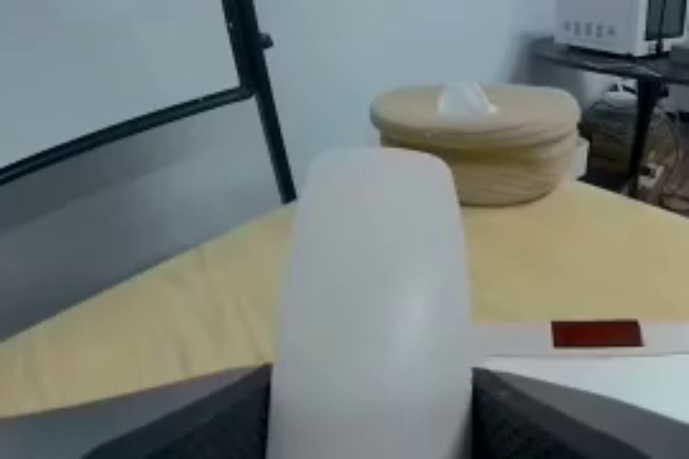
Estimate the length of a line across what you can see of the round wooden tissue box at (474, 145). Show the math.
True size ≈ 18.3 cm
Edges: (384, 145), (575, 145)
Size in pixels = 575 − 384 = 191 px
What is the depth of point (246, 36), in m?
0.483
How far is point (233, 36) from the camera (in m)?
0.475
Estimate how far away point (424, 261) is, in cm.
9.4
